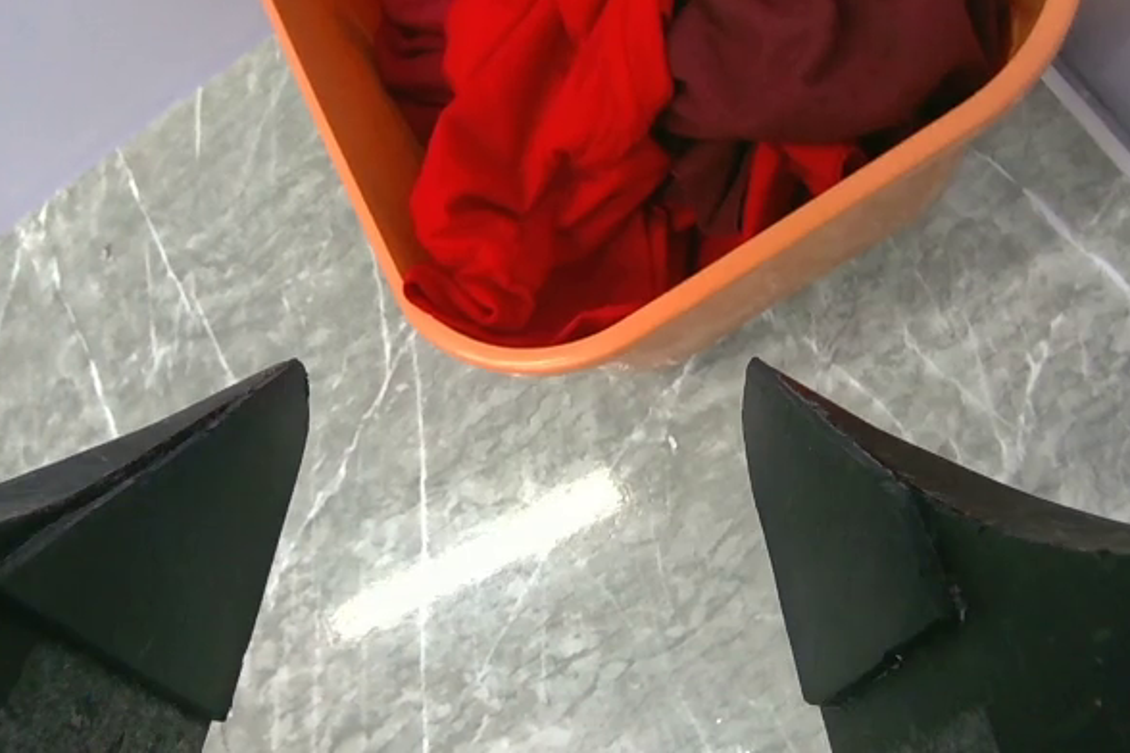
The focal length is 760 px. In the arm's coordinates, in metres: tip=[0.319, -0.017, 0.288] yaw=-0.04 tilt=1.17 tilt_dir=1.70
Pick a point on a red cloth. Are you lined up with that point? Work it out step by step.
Red cloth: pixel (542, 235)
Going straight down, the gripper lands at: (737, 451)
Error right in the picture ≈ -0.052 m
Error up in the picture ≈ 0.081 m
Picture right, in the arm's axes = (cos(yaw), sin(yaw)) = (cos(-0.04), sin(-0.04)) = (0.999, -0.040)
Picture up, in the arm's axes = (-sin(yaw), cos(yaw)) = (0.040, 0.999)
Move = error right · picture right + error up · picture up = -0.052 · (0.999, -0.040) + 0.081 · (0.040, 0.999) = (-0.049, 0.083) m
Goal = tip + move = (0.319, -0.017) + (-0.049, 0.083) = (0.270, 0.066) m
Length of the move = √((-0.049)² + 0.083²) = 0.096 m
Lined up (within 0.02 m)? 0.096 ≥ 0.02, so no
